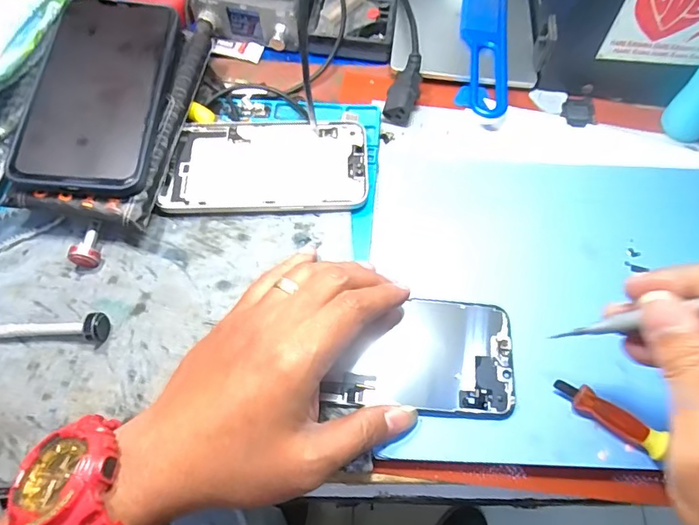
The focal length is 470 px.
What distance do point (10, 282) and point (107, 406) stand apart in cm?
11.1

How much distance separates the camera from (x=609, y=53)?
34.0cm

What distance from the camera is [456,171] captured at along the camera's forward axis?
0.355 m

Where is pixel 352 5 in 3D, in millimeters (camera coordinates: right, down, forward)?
(3, -224, 409)

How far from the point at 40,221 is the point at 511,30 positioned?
0.405 meters

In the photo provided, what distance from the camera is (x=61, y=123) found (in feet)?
1.031

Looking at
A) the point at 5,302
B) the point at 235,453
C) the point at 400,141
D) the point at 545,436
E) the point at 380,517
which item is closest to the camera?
the point at 235,453

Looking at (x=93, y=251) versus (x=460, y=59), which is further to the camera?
(x=460, y=59)

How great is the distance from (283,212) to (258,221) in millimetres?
18

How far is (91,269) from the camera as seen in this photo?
316 millimetres

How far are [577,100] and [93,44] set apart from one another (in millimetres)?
369

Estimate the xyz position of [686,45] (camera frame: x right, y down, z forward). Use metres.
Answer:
(0.243, -0.156, 0.326)

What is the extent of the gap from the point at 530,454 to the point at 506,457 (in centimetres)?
1.4

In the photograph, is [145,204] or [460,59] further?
[460,59]

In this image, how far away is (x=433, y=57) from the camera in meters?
0.389

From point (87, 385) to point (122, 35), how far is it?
24.4cm

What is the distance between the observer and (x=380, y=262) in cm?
31.9

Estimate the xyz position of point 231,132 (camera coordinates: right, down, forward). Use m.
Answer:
(-0.086, -0.095, 0.350)

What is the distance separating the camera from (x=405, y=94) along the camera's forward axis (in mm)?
351

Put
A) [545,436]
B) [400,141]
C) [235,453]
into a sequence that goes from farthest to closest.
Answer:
[400,141] → [545,436] → [235,453]

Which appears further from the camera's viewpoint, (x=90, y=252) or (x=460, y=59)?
(x=460, y=59)

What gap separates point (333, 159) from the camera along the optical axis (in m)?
0.338

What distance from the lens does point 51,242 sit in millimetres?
328
